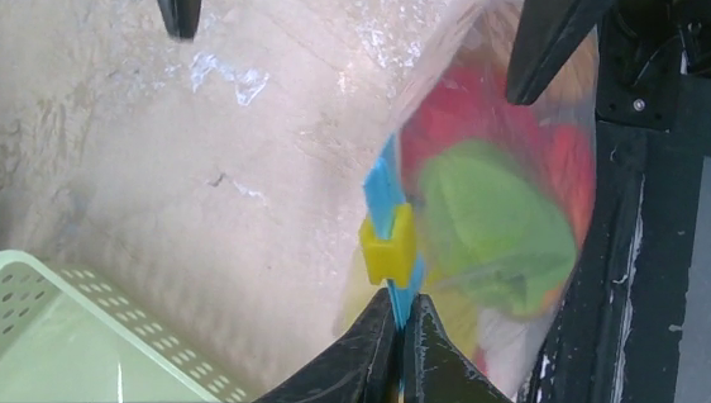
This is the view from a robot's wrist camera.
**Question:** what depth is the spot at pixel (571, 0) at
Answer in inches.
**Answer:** 4.9 inches

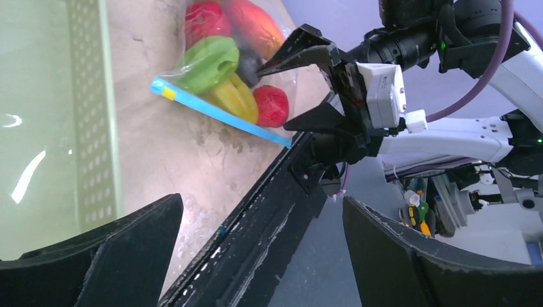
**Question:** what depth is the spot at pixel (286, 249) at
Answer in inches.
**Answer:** 17.1 inches

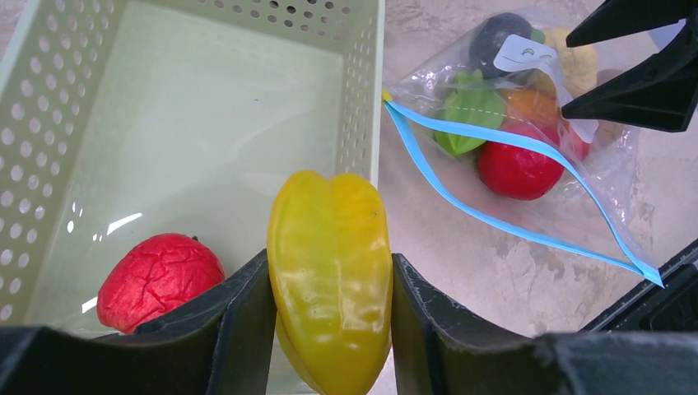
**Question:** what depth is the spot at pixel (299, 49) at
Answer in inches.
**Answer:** 13.2 inches

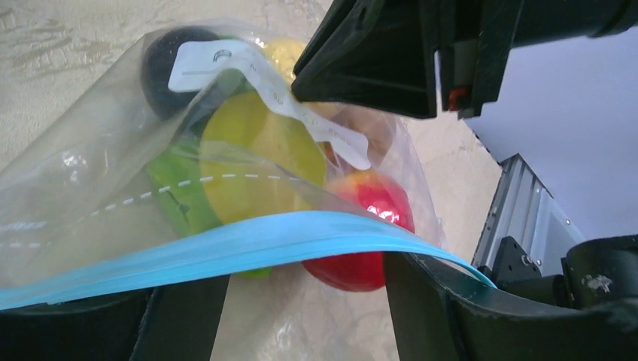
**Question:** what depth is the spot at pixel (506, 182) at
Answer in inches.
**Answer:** 19.6 inches

